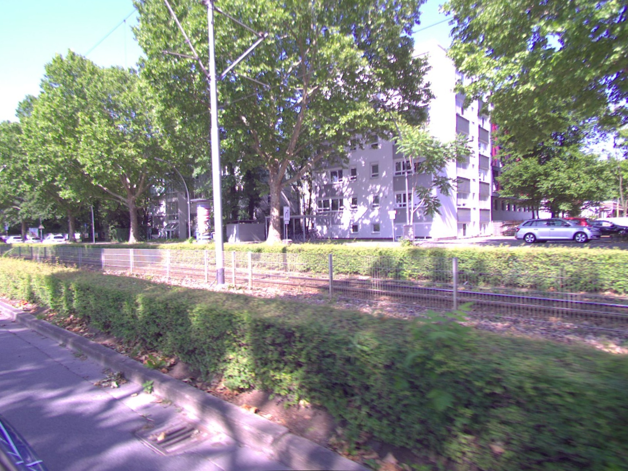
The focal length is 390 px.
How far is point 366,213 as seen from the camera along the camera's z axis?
38.3 metres

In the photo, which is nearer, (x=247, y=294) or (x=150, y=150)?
(x=247, y=294)

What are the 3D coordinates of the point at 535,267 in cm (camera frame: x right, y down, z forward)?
(463, 65, 819)

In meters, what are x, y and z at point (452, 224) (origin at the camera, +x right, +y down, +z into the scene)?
(12.77, -1.00, 36.18)

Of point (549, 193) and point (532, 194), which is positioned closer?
point (549, 193)

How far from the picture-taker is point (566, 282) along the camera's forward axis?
785 cm

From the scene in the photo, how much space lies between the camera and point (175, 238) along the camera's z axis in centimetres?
5674

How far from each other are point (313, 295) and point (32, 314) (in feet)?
18.4

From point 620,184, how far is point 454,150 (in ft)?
95.0

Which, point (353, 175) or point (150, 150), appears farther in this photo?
point (150, 150)

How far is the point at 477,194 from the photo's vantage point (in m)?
41.5

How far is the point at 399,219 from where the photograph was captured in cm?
3585

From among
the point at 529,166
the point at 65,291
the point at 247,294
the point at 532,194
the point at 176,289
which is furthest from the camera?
the point at 532,194

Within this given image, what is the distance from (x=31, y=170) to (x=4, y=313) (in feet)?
180

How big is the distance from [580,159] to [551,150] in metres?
3.98

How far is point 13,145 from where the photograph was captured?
169 feet

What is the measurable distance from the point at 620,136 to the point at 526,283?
42.3 m

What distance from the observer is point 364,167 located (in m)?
38.3

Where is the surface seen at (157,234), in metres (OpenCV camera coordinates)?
(-23.84, -0.18, 59.53)

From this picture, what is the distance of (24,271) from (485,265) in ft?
33.5

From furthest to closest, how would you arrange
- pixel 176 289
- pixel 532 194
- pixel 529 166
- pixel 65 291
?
1. pixel 532 194
2. pixel 529 166
3. pixel 176 289
4. pixel 65 291

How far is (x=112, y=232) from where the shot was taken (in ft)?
191

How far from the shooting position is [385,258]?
10.6 m
